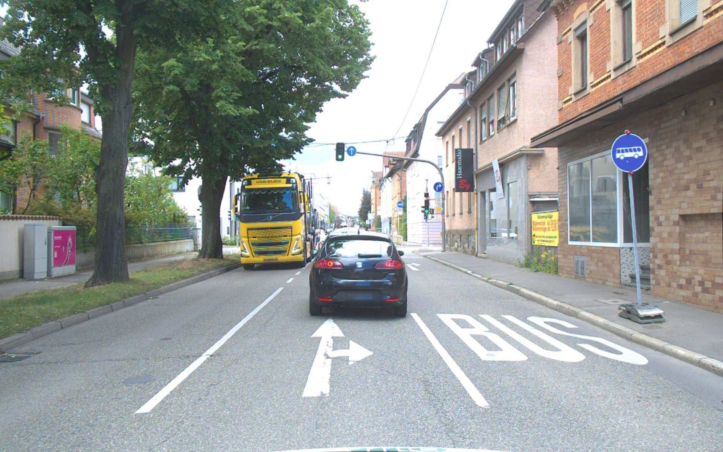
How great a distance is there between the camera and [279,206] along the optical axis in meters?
25.9

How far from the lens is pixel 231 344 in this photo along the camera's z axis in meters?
8.35

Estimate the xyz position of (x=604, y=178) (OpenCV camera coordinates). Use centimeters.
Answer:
(679, -119, 1738)

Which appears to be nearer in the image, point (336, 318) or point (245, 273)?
point (336, 318)

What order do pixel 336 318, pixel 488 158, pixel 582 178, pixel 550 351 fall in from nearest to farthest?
pixel 550 351 < pixel 336 318 < pixel 582 178 < pixel 488 158

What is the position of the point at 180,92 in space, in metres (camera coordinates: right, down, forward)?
(-6.30, -4.15, 20.43)

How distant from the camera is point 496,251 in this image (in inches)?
1006

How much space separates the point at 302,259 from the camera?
24.0 meters

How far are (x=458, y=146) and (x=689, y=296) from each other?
23.7m

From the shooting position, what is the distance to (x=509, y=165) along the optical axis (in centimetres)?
2342

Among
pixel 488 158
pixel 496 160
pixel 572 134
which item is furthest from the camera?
pixel 488 158

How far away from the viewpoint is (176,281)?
17426 mm

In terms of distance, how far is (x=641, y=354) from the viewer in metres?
7.86

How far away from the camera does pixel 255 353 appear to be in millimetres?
7635

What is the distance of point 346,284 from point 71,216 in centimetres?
1532

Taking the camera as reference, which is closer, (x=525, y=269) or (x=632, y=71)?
(x=632, y=71)

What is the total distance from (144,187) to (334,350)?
24955 mm

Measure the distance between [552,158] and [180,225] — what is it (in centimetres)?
2393

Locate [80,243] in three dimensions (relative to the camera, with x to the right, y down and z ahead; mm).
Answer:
(-10316, 724, 21874)

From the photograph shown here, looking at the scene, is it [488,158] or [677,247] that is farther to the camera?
[488,158]

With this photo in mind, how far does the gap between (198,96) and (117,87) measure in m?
8.86

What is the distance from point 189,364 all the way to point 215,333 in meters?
2.06

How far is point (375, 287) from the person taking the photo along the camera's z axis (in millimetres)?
9939
